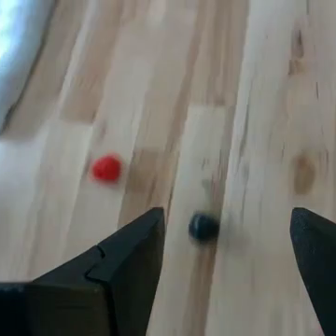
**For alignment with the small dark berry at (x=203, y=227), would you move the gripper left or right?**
left

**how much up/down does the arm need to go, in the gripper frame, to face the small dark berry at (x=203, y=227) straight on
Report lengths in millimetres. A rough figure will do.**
down 67 mm

